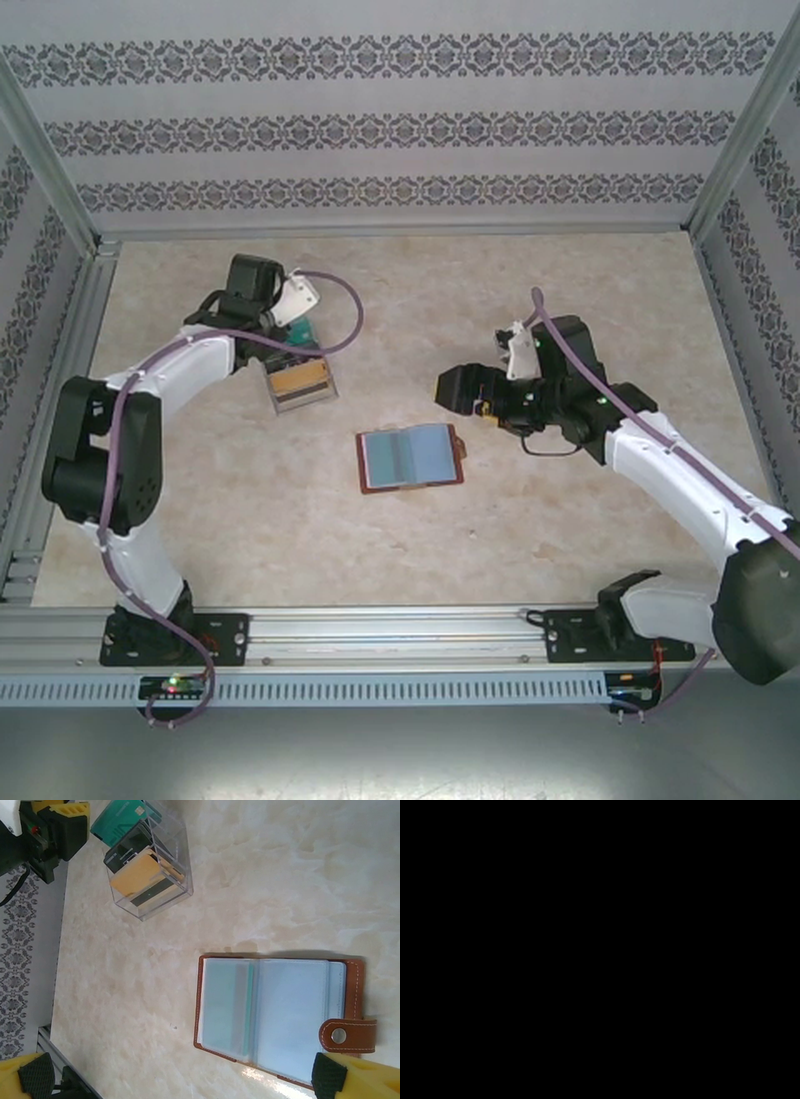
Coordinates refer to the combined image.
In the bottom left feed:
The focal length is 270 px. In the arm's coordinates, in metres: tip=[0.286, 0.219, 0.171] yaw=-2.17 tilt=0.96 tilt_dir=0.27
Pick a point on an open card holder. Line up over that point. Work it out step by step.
Open card holder: at (277, 1016)
Where the gripper would land: (319, 1031)
Offset right in the image ~ -0.043 m
Offset up in the image ~ 0.006 m
Image right, in the arm's axes = (cos(yaw), sin(yaw)) = (cos(-2.17), sin(-2.17)) = (-0.564, -0.826)
Image up, in the arm's axes = (-sin(yaw), cos(yaw)) = (0.826, -0.564)
Move = offset right * image right + offset up * image up = -0.043 * (-0.564, -0.826) + 0.006 * (0.826, -0.564) = (0.029, 0.032) m
Goal = tip + move = (0.286, 0.219) + (0.029, 0.032) = (0.315, 0.251) m
Distance to move = sqrt(0.029**2 + 0.032**2) = 0.043 m
Lined up before moving (within 0.02 m)? 0.043 >= 0.02, so no
